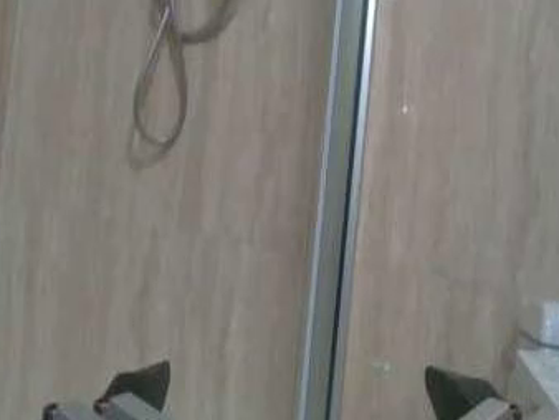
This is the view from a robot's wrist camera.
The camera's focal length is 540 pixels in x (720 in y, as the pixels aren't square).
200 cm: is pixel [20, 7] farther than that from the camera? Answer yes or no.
no

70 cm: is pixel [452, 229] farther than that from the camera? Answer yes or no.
yes

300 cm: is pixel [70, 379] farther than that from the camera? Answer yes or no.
no

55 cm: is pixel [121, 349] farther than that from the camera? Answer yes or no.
yes

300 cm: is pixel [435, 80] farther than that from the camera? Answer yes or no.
no

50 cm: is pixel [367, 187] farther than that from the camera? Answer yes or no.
yes

